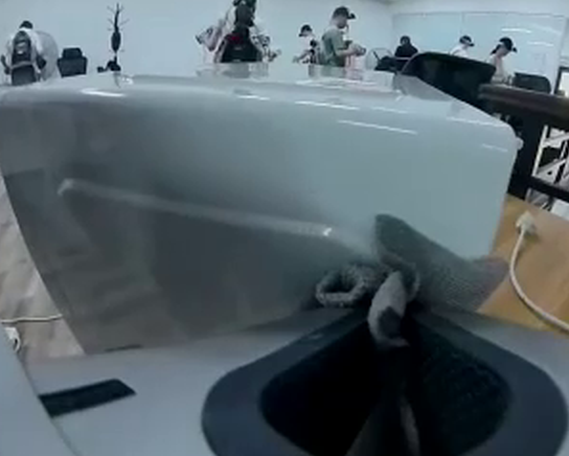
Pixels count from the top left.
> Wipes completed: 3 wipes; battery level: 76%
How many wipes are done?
3 wipes have been completed.
> When you look at this picture and think about how far things are from the camera, which would you say is nearer, the point at pixel [207, 171] or pixel [537, 35]?
point at pixel [207, 171]
> How far back from the lens is the grey cloth at pixel [412, 259]? [centimeters]
10
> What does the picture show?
A gripper holds a grey cloth against a large glossy white object, with several people in the room behind.
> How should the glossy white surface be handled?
Touch it gently with something soft so its shiny finish doesn't get scratched.
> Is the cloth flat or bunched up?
Bunched up
> Which is further off, pixel [173, 280] or pixel [271, 246]?
pixel [173, 280]
> Distance from pixel [169, 334] to the point at pixel [207, 171]? [centimeters]
10
